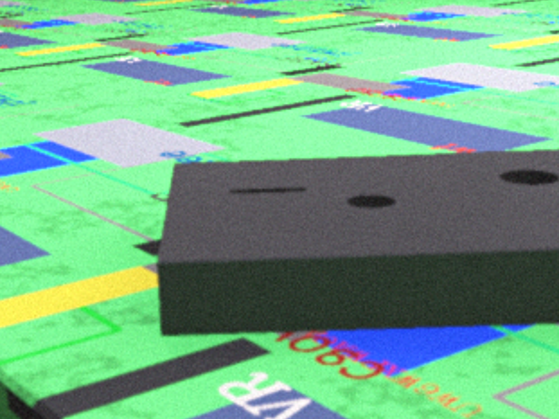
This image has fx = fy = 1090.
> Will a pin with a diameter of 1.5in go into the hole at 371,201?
no
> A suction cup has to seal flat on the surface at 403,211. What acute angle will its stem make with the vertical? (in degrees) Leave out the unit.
1
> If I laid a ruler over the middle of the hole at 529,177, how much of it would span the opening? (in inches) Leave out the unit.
0.9
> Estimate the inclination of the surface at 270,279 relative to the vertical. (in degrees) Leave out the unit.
0
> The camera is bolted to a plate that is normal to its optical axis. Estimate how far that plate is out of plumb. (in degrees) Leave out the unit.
16
